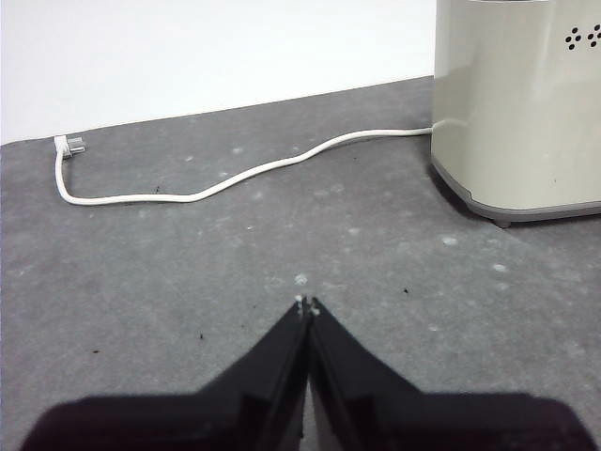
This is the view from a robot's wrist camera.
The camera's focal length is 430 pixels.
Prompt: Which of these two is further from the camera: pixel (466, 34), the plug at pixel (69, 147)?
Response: the plug at pixel (69, 147)

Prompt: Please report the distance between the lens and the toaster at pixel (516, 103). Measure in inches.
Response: about 11.4 in

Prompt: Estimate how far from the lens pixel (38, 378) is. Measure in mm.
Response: about 273 mm

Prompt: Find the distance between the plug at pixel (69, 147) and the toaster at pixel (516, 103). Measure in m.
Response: about 0.568 m

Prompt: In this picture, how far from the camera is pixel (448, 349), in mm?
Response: about 253 mm

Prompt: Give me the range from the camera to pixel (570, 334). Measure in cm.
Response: about 25.3 cm

